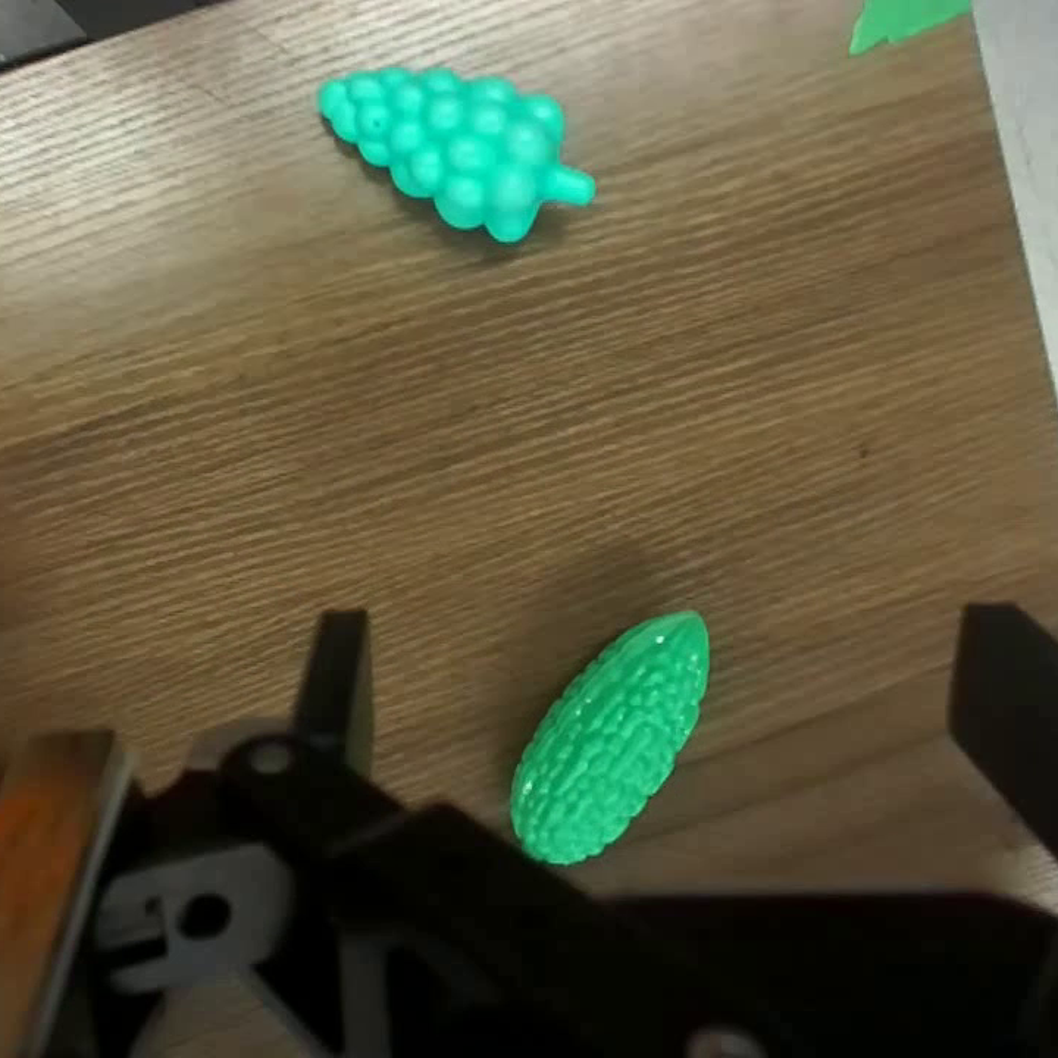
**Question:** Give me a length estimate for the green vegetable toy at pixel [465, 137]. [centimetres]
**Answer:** 8.7

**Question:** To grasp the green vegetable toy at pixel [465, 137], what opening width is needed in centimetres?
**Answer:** 4.0

